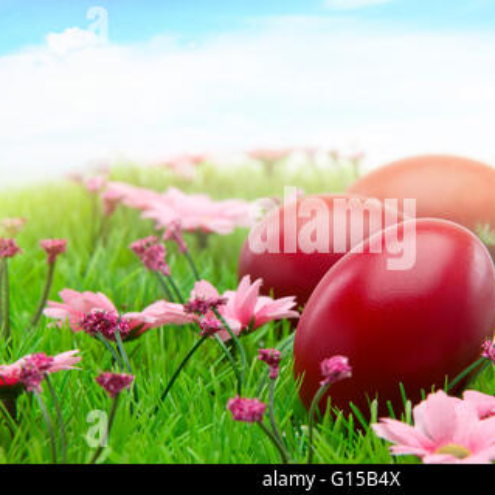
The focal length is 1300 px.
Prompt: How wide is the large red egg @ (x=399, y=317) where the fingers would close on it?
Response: 0.039 m, roughly.

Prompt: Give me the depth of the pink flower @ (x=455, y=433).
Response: About 0.291 m from the camera.

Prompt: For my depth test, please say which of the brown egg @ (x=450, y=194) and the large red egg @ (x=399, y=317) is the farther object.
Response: It's the brown egg.

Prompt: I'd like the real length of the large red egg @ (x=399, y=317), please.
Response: It's about 0.057 m long.

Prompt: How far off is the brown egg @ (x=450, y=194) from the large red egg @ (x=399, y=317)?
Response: Roughly 0.132 m in a straight line.

